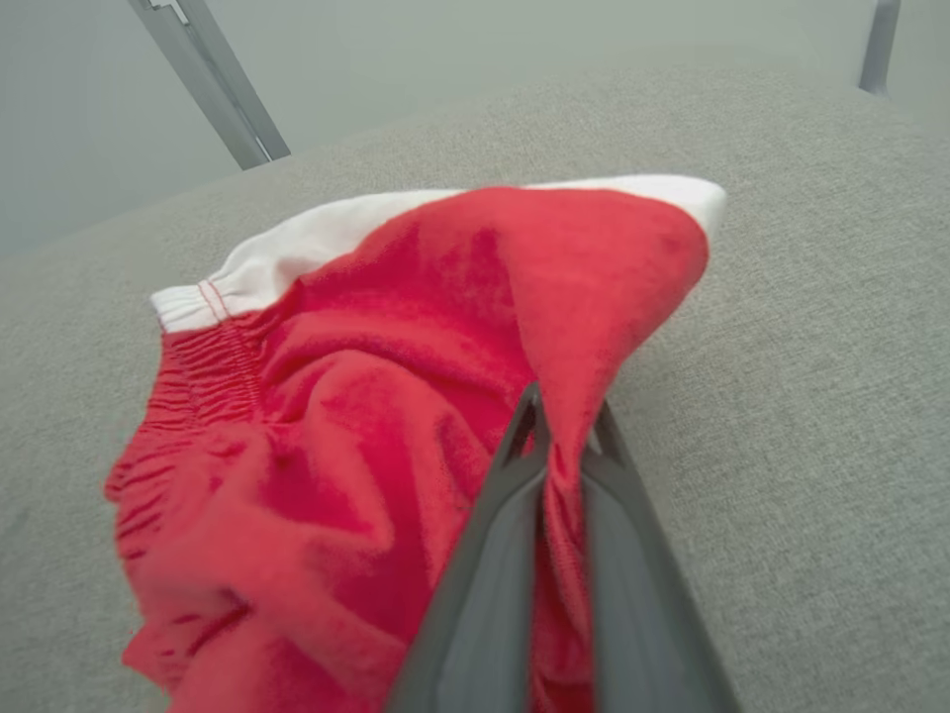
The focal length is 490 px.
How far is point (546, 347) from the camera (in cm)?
9.1
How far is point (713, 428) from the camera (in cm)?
15.9
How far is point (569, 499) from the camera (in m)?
0.075
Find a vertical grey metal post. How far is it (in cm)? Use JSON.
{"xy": [194, 46], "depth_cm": 58.5}
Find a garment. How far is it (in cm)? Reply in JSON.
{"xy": [379, 320], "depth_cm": 13.7}
